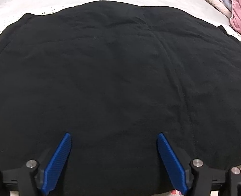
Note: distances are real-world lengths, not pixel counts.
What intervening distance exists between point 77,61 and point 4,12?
614 mm

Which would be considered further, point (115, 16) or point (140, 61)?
point (115, 16)

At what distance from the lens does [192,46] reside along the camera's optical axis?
0.680 feet

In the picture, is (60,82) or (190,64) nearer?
(60,82)

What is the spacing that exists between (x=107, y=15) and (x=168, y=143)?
24.6cm

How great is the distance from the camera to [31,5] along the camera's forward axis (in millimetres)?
416

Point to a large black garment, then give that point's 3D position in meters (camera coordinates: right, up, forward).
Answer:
(119, 66), at (-0.001, 0.036, 0.165)

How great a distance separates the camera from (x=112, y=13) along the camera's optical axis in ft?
0.81

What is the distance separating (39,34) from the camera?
204 mm

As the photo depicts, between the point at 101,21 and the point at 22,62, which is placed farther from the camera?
the point at 101,21

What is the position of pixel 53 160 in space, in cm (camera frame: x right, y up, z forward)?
(-4.0, -3.7, 7.5)

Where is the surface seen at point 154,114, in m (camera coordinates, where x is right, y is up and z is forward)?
(0.031, -0.015, 0.132)

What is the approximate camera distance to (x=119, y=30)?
0.702 feet

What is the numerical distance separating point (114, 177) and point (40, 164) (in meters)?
0.06

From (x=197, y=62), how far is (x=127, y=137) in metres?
0.15

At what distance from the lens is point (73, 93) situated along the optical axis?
0.14 m

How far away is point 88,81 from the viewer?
0.15 metres

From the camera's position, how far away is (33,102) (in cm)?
12.8
